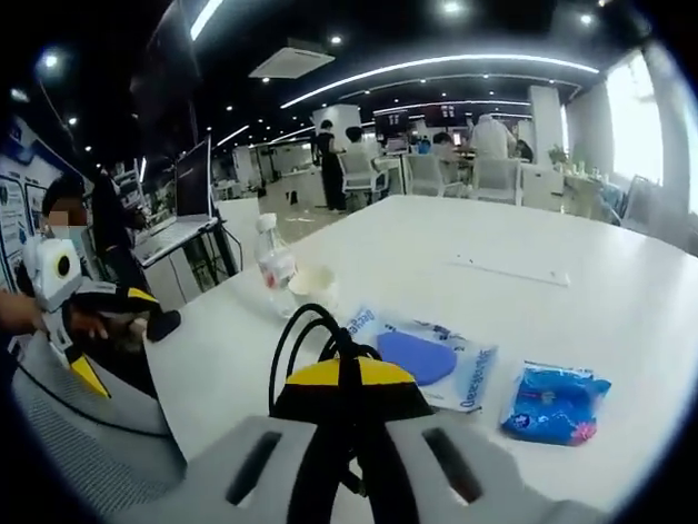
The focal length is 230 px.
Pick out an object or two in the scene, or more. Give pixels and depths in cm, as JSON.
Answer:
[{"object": "wipes pack", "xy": [425, 355], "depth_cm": 26.6}]

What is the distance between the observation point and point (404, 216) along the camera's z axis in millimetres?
809

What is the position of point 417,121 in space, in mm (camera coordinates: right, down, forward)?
(994, -2039, 2882)

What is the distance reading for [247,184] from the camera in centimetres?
540.4

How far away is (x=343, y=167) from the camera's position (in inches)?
112.42

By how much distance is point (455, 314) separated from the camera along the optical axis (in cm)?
33.9

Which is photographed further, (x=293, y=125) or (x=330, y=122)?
(x=293, y=125)

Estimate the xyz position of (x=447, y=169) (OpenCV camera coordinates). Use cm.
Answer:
(100.3, -94.0, 211.7)

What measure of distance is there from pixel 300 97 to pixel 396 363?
5.699 meters

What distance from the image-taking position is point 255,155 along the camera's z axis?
5255 mm

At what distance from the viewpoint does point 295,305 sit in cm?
39.2

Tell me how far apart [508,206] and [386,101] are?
546.2 cm

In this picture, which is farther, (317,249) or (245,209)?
(245,209)

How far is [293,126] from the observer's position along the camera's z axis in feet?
17.143

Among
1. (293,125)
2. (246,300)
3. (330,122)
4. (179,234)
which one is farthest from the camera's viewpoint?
(293,125)

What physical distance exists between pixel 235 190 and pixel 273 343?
19.848 ft

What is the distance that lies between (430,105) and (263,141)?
171.11 inches

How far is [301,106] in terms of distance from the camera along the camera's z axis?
4989 mm
